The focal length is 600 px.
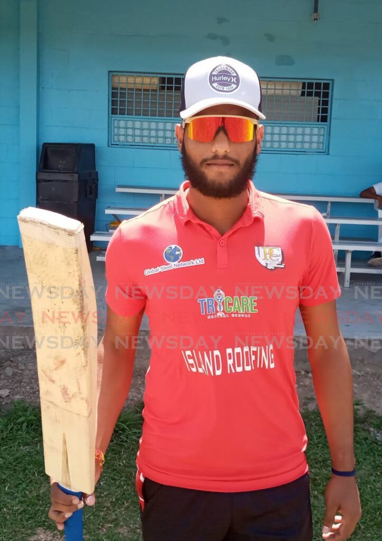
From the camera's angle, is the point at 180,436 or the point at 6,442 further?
the point at 6,442

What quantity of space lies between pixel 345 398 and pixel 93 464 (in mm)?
799

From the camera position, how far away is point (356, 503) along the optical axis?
1.82 meters

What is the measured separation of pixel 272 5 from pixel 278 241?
21.6ft

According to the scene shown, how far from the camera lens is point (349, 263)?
21.2ft

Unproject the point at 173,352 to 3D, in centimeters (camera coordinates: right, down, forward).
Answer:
(-5, 24, 175)

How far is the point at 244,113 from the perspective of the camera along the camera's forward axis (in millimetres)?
1800

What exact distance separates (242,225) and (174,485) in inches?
31.1

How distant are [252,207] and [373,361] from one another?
10.2 ft

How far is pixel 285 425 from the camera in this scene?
1764 mm

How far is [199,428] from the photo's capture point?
1729 mm

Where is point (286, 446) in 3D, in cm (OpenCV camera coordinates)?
(28, 51, 176)

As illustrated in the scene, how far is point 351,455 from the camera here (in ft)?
6.05

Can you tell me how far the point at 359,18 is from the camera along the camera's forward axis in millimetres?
7406

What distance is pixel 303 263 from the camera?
1.76 metres

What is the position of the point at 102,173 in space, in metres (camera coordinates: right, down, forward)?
(-1.17, -1.29, 7.98)

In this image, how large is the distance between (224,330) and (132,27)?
265 inches

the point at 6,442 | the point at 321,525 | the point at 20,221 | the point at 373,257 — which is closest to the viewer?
the point at 20,221

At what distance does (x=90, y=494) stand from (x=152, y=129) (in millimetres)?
6703

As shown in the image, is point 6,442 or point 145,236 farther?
point 6,442

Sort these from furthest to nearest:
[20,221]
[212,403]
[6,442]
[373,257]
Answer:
[373,257] → [6,442] → [212,403] → [20,221]

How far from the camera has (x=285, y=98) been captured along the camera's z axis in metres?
7.75

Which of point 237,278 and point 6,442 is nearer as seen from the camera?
point 237,278
